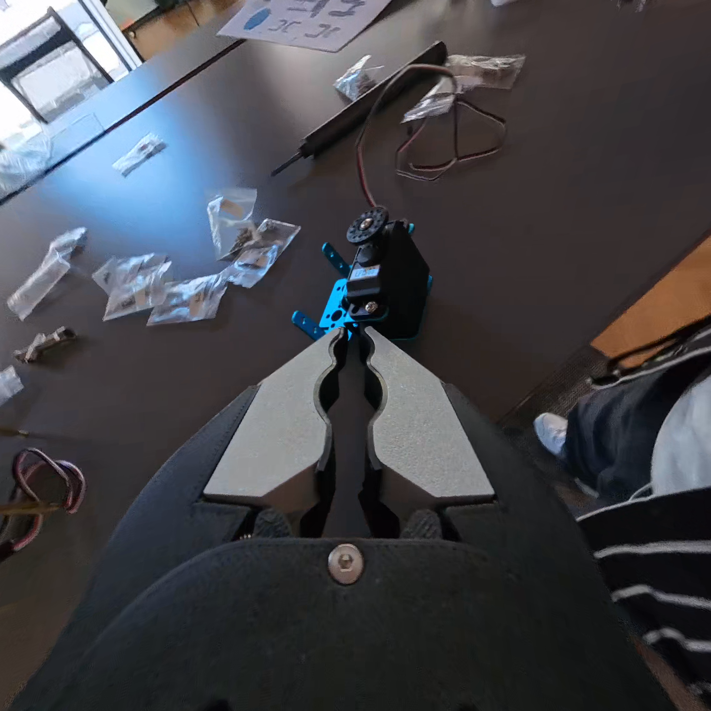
**If you measured from the camera, would the spot at (89,24) or the spot at (130,14) be closer? Tell me briefly.**
The spot at (89,24).

**camera to the spot at (114,142) distance pls
Answer in a sentence.**
It's about 385 mm away.

**Estimate the distance between the camera and the spot at (619,379). Tell me briefly.**
Estimated at 323 mm.

**Give me the range from the camera to the spot at (693,93). Tell me briefly.**
About 190 mm from the camera.

**the depth at the spot at (196,335)? Tell me briefly.**
Estimated at 208 mm.

**In this picture, how far from the camera is the spot at (687,167)? Tell me briefly.**
Somewhere near 169 mm.

**Give an estimate of the distance between the spot at (114,142) and the spot at (130,14). Answer in a sentence.**
My estimate is 6322 mm.

